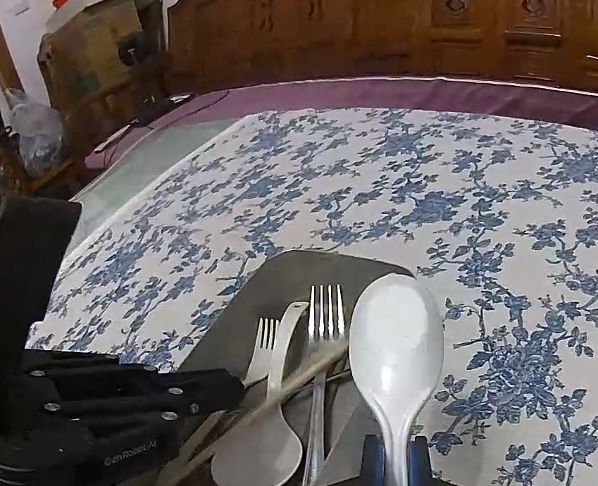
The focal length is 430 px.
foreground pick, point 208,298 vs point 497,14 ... Point 208,298.
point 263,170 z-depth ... 60.4 centimeters.
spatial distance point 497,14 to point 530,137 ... 77.1 centimeters.
